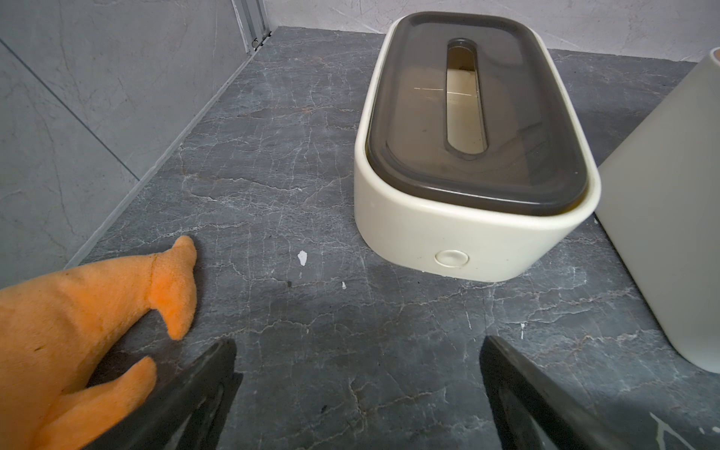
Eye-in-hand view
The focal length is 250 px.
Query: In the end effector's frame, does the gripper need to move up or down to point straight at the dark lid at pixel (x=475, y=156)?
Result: Up.
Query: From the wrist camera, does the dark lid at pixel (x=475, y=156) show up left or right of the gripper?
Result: Right.
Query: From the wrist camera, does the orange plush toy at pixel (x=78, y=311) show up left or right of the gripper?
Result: Left.
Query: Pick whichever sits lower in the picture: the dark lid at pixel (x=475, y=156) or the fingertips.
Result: The fingertips.
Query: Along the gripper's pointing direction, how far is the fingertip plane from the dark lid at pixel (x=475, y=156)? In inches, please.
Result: 2.5 inches.
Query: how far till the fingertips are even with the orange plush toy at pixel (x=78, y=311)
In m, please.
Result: 0.025 metres.
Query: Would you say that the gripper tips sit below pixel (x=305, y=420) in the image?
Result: No.
